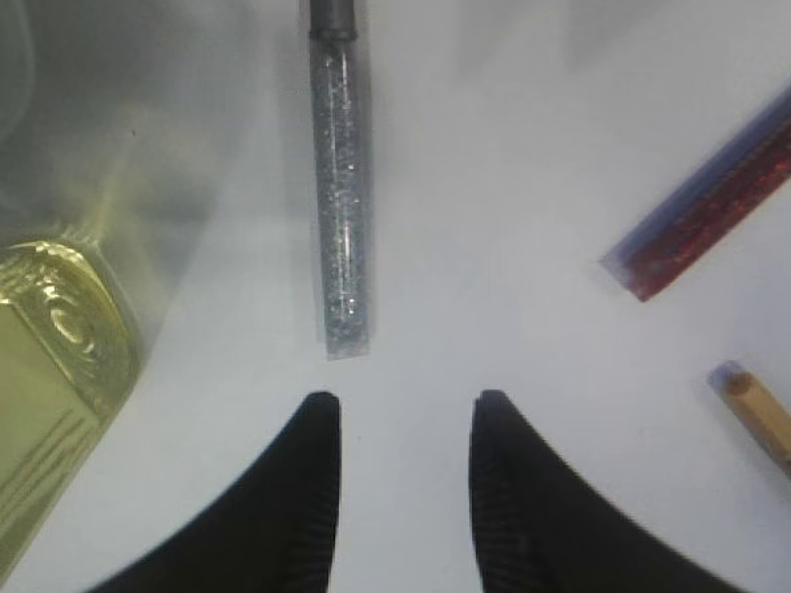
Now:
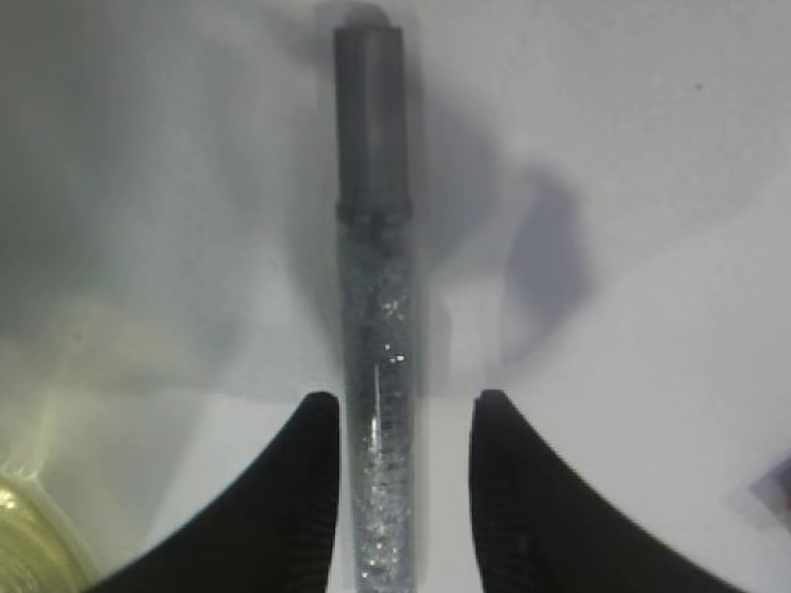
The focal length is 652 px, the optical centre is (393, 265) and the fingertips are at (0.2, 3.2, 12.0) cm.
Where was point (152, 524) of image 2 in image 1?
[176, 293]
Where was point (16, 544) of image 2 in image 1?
[86, 294]
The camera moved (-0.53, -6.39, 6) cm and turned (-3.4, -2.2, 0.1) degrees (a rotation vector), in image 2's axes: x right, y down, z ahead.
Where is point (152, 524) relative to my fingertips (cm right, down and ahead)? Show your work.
Same point in image 1: (176, 293)
Lens distortion: small
Corrected for the turn = (176, 293) rotated by (3.4, 2.2, -0.1) degrees = (204, 255)
Shift in y = 255 - 524 = -269 px
Pixels from centre = 255 - 265 = -10 px
Depth = (focal length * move down - pixels from centre * move ahead) / shift = (652 * (-6.39) - (-10) * 6) / (-269) = (-4166.28 - (-60)) / (-269) = -4106.28 / (-269) = 15.3 cm
Right of the camera = (x - centre x) * depth / focal length = (152 - 393) * 15.3 / 652 = -5.7 cm
Down from the camera = (y - centre y) * depth / focal length = (524 - 265) * 15.3 / 652 = 6.1 cm
From the fingertips = (right, down, depth) - fingertips = (-5.7, 6.1, 15.3) - (0.2, 3.2, 12.0) = (-5.9, 2.9, 3.3) cm
Would closing now pinch that exact spot? no
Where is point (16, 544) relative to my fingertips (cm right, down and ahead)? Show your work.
Same point in image 1: (86, 294)
Lens distortion: small
Corrected for the turn = (86, 294) rotated by (3.4, 2.2, -0.1) degrees = (116, 256)
Shift in y = 256 - 544 = -288 px
Pixels from centre = 256 - 265 = -9 px
Depth = (focal length * move down - pixels from centre * move ahead) / shift = (652 * (-6.39) - (-9) * 6) / (-288) = (-4166.28 - (-54)) / (-288) = -4112.28 / (-288) = 14.3 cm
Right of the camera = (x - centre x) * depth / focal length = (16 - 393) * 14.3 / 652 = -8.3 cm
Down from the camera = (y - centre y) * depth / focal length = (544 - 265) * 14.3 / 652 = 6.1 cm
From the fingertips = (right, down, depth) - fingertips = (-8.3, 6.1, 14.3) - (0.2, 3.2, 12.0) = (-8.5, 2.9, 2.3) cm
Would closing now pinch that exact spot? no
